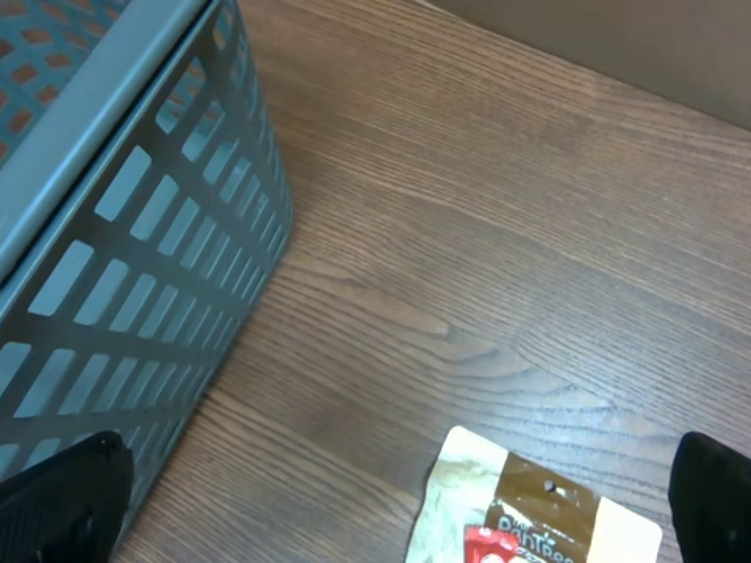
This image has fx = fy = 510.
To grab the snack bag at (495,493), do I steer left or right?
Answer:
right
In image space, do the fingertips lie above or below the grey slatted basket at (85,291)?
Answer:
below
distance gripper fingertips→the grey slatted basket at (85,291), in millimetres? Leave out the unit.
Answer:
137
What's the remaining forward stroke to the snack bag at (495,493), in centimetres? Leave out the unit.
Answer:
17.9
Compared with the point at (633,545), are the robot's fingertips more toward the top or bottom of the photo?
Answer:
top
